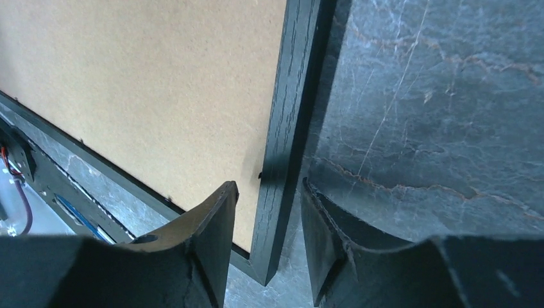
Q1. how far to the brown backing board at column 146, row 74 from the fingertips
A1. 110 mm

